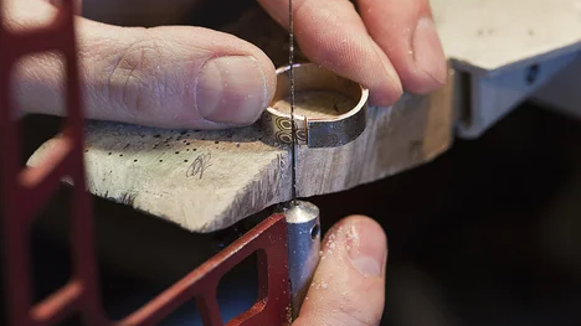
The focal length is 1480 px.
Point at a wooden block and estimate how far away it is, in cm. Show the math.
Location: (252, 164)
Edge pixels: (29, 164), (450, 141)
Size in pixels = sqrt((450 - 29)^2 + (164 - 141)^2) = 422 px
Real size: about 8.7 cm
Depth = focal length * real size / size in pixels = 1480 * 8.7 / 422 = 30.5 cm
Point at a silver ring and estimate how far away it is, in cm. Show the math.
Location: (317, 108)
Edge pixels: (266, 108), (365, 110)
Size in pixels = sqrt((365 - 266)^2 + (110 - 108)^2) = 99 px
Real size: about 2.1 cm
Depth = focal length * real size / size in pixels = 1480 * 2.1 / 99 = 31.4 cm
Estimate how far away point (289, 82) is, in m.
0.32
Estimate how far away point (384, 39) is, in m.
0.33
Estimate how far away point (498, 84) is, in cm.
35.8
